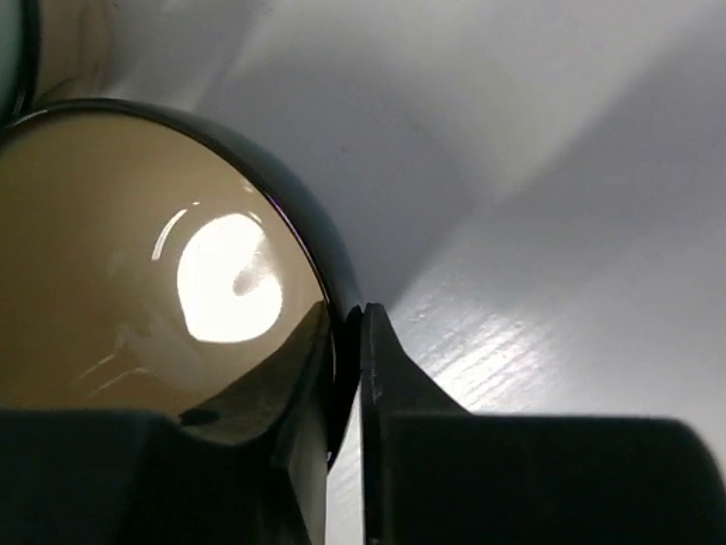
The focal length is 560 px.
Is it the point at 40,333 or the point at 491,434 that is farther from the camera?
the point at 40,333

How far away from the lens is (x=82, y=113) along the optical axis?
0.434 feet

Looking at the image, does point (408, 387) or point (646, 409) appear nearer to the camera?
point (408, 387)

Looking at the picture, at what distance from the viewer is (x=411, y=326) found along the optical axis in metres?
0.190

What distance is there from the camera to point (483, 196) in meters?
0.170

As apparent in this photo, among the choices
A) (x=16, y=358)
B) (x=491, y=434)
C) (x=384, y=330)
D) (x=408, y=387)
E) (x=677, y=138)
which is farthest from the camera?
(x=16, y=358)

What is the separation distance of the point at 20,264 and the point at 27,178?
0.100 feet

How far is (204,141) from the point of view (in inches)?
4.74

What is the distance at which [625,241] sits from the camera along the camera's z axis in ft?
0.526

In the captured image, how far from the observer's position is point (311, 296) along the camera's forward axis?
17.3 cm

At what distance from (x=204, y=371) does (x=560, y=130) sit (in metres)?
0.139

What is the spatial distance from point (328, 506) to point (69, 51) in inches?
7.24

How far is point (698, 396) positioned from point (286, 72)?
164 millimetres

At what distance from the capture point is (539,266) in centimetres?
17.1

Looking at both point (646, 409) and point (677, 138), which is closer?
point (677, 138)

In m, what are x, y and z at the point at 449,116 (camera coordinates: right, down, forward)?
(0.026, -0.048, 0.166)

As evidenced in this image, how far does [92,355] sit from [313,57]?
0.122m

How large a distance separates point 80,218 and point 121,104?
0.059m

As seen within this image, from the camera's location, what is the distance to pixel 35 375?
175 mm

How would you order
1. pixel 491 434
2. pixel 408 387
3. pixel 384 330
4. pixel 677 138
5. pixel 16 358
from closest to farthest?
pixel 491 434, pixel 408 387, pixel 384 330, pixel 677 138, pixel 16 358

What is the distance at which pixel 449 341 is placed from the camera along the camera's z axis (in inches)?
7.37

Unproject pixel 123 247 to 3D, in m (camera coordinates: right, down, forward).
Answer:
(-0.079, -0.008, 0.181)

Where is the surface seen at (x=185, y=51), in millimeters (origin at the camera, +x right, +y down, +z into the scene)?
(-62, -77, 189)
